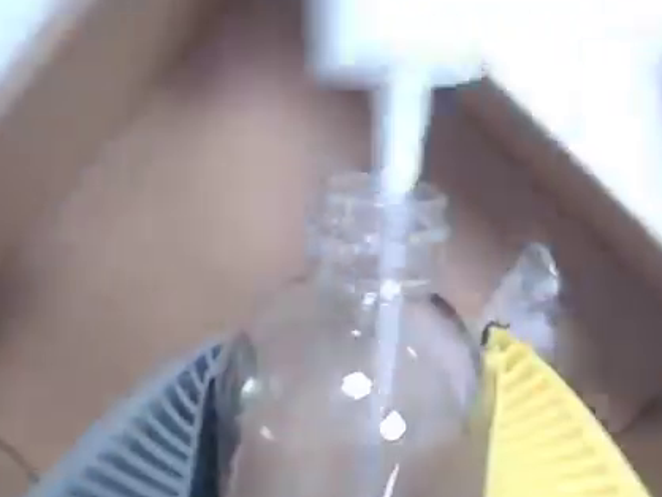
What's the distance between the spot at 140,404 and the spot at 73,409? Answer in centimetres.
10.7
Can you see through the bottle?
Yes, it is clear.
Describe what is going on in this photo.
Two ribbed gripper fingers, one grey and one yellow, are on either side of a clear bottle. A white piece with a narrow stem is lined up with the bottle's open neck. The background is blurry and mostly brown, with bright white areas at the top.
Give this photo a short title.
Gripper at a Clear Bottle
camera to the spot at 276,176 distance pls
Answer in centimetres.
18.7
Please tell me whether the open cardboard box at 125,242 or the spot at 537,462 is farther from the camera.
open cardboard box at 125,242
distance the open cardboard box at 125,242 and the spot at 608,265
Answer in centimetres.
12.5
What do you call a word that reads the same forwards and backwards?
It is called a palindrome.
